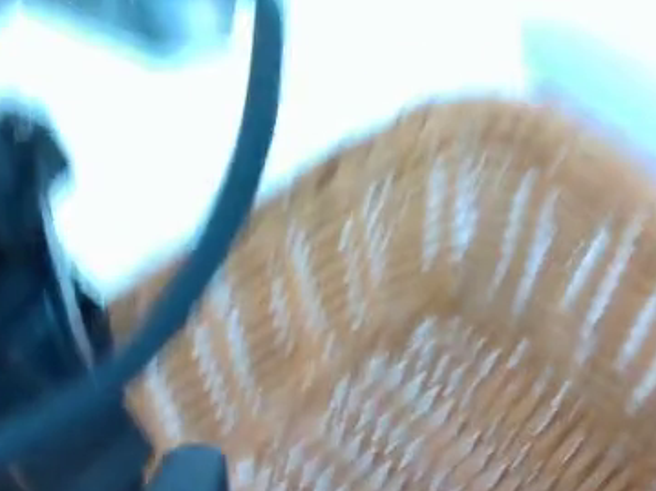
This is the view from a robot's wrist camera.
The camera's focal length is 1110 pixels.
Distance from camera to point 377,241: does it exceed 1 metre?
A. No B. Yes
A.
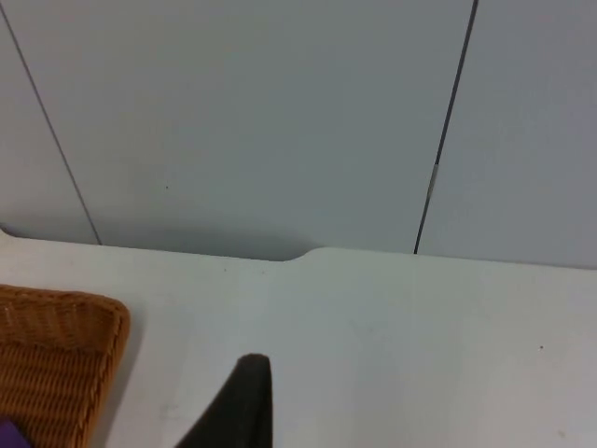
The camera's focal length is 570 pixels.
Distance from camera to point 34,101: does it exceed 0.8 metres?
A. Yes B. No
B.
